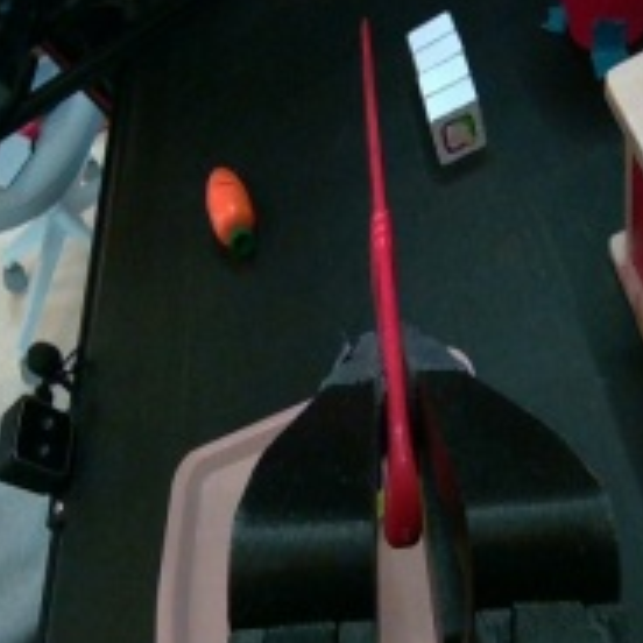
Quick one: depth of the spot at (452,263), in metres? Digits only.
0.383
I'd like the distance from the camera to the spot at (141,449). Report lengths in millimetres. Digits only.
439
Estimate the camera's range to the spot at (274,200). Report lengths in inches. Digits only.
19.2
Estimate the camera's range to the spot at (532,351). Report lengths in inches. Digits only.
13.1
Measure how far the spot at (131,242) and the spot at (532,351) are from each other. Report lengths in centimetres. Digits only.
39.5
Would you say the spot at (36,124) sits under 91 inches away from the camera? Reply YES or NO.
YES
